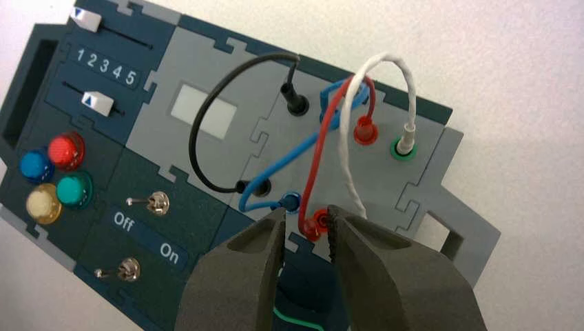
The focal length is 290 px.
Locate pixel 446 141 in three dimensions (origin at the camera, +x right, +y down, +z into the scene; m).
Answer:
(0.086, -0.013, 0.162)

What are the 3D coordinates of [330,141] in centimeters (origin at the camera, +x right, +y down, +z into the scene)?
(2.5, -1.4, 18.0)

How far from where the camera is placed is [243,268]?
0.252 ft

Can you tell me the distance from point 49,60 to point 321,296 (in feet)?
0.985

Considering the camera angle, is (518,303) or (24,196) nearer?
(518,303)

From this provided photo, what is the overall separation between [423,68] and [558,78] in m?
0.097

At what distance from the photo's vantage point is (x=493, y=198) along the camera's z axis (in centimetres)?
22.8

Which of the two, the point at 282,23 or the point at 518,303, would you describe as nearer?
the point at 518,303

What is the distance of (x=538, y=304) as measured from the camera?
0.705ft

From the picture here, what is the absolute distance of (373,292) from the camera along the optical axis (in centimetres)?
8.4

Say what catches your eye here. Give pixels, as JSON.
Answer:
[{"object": "white wire", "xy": [408, 138]}, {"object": "blue-plugged wire", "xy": [292, 201]}, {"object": "black-plugged wire", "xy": [296, 105]}, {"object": "red wire", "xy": [315, 162]}]

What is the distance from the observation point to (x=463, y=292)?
7.1cm

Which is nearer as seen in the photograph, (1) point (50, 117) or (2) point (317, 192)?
(2) point (317, 192)

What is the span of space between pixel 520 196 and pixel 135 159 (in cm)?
29.5

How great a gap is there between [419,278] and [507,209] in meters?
0.204

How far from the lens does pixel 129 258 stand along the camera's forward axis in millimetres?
211

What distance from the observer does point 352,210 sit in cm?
17.3

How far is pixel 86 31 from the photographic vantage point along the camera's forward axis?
0.797ft
